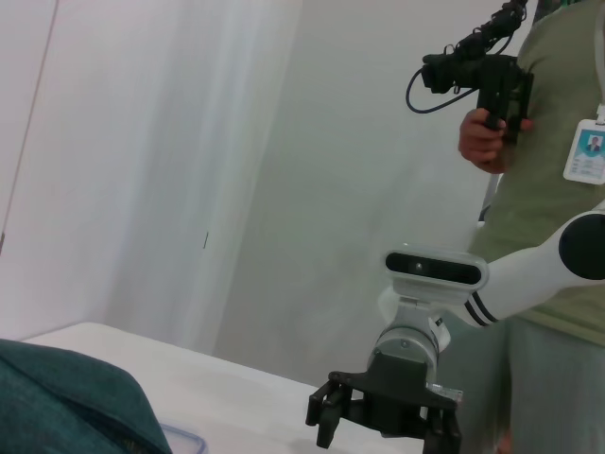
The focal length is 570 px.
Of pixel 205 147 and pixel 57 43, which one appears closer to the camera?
pixel 57 43

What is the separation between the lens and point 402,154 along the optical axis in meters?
1.70

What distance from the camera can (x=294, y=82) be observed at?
168.5 cm

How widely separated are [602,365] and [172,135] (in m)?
0.74

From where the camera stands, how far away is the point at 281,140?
1.69 meters

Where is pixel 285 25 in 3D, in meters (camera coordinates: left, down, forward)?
(0.028, -0.546, 1.544)

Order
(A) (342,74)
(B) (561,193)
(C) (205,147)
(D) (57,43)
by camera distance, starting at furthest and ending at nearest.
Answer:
(A) (342,74) → (C) (205,147) → (B) (561,193) → (D) (57,43)

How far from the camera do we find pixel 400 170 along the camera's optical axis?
5.576ft

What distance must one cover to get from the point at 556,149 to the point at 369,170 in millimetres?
881

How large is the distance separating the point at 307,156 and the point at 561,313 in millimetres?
1040

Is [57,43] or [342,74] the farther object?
[342,74]

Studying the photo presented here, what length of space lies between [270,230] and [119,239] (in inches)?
31.30

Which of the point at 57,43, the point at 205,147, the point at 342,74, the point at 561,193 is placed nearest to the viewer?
the point at 57,43

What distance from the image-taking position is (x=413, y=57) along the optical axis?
1.67 meters

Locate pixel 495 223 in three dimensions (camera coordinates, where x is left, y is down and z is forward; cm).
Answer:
(-31.3, -0.9, 91.1)

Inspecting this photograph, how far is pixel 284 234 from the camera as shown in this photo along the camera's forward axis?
5.558ft

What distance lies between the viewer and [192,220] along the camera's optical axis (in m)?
1.22

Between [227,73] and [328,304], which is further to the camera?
[328,304]

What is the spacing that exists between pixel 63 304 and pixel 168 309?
42.6 cm

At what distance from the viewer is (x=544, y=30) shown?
0.89 meters

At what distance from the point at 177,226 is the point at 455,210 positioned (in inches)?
35.55

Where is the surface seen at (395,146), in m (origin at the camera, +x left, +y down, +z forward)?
(-0.292, -0.246, 1.695)

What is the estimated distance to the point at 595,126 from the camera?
798 millimetres
